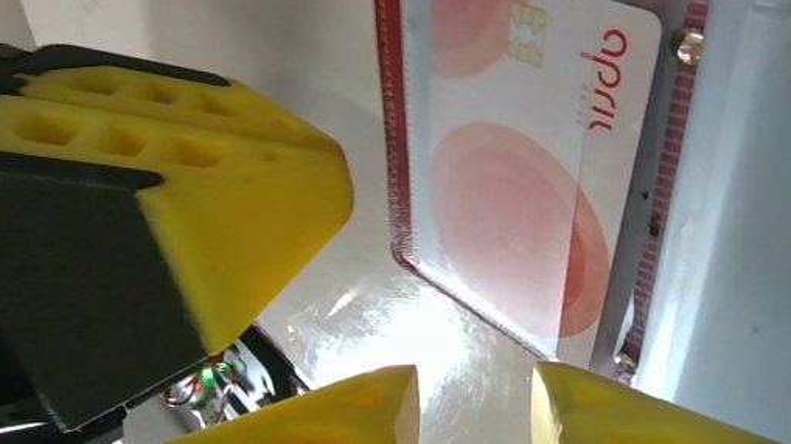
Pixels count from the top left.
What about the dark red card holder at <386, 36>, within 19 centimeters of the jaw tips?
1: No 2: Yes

2

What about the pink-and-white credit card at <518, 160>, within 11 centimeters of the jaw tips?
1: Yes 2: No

1

